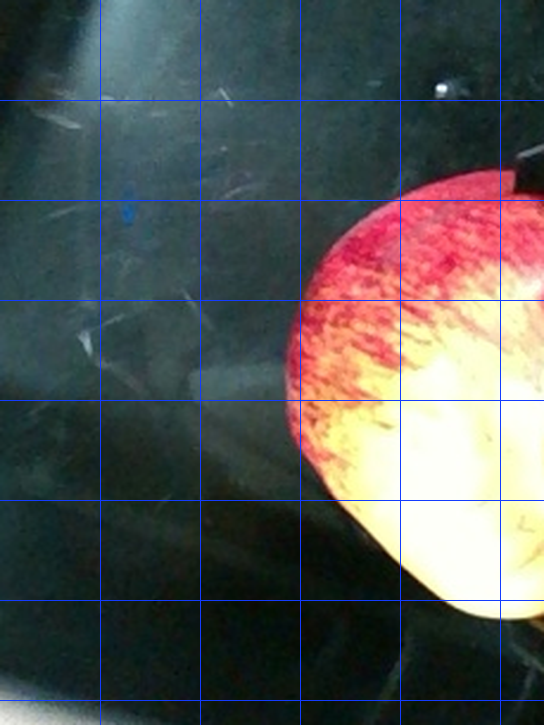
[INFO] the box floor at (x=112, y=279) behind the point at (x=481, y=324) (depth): 125mm.
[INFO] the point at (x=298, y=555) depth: 285mm.
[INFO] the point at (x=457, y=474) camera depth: 132mm.
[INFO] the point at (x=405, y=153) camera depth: 265mm.
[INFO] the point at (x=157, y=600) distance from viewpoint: 233mm.
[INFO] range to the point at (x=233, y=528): 279mm.
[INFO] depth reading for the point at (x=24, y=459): 262mm.
